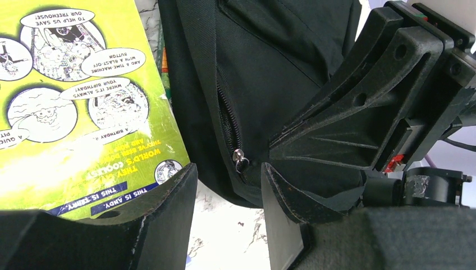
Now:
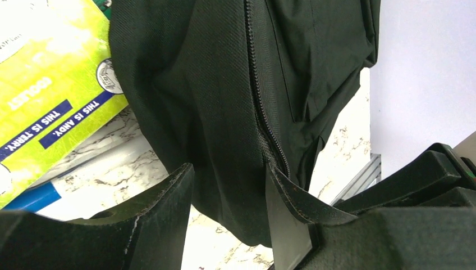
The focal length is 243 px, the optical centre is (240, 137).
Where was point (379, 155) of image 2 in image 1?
hidden
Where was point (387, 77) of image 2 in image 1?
hidden
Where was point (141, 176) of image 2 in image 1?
hidden
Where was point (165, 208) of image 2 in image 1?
on the gripper
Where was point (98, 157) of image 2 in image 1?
hidden
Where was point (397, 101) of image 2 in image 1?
hidden
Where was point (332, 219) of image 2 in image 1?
on the gripper
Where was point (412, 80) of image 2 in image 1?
hidden
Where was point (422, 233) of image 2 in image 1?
on the gripper
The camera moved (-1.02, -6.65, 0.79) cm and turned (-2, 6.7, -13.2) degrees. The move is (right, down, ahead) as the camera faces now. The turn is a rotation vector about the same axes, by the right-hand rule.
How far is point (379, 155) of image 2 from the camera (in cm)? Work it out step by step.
Match in image 1: hidden, so can't triangulate
Depth by eye: about 65.4 cm
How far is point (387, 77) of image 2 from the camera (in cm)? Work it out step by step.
Match in image 1: hidden, so can't triangulate
Depth by eye: about 56.6 cm
